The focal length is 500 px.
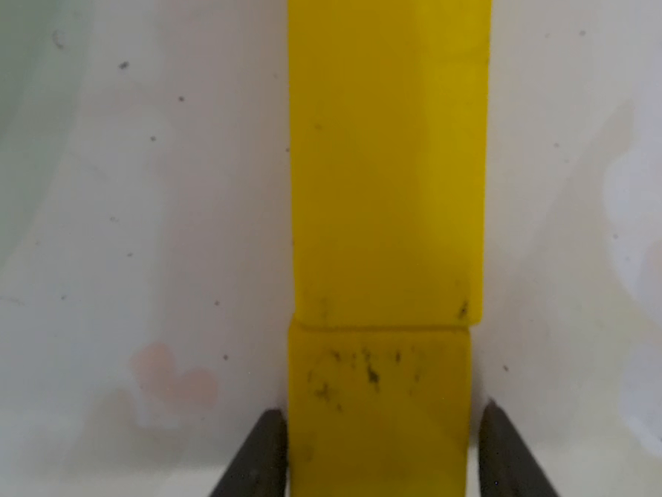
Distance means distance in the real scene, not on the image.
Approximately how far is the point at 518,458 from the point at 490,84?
5.8 centimetres

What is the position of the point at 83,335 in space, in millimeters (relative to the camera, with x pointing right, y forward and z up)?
(-46, 105, -14)

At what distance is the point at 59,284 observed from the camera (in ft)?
0.34

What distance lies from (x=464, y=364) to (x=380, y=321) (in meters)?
0.01

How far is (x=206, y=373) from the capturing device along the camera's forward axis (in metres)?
0.11

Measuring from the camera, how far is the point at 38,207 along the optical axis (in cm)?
9.8

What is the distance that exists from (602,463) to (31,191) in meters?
0.12

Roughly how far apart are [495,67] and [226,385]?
0.08 m

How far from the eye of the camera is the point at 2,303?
10.5 centimetres

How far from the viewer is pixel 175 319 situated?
103mm

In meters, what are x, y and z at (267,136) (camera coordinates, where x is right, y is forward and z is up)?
(-0.011, 0.090, 0.019)

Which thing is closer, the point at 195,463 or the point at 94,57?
the point at 94,57

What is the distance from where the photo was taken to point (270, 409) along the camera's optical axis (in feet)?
0.34

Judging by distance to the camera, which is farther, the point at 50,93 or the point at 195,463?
the point at 195,463

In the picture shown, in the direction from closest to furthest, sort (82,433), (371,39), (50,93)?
1. (371,39)
2. (50,93)
3. (82,433)

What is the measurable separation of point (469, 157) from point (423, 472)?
0.163 ft

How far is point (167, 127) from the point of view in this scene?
0.09 metres

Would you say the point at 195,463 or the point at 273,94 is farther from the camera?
the point at 195,463

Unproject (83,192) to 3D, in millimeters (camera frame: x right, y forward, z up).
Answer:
(-44, 97, 10)

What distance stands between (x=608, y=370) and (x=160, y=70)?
9.9cm

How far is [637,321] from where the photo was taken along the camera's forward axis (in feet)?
0.31

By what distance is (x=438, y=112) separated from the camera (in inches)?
2.86

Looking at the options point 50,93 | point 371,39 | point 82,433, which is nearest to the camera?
point 371,39
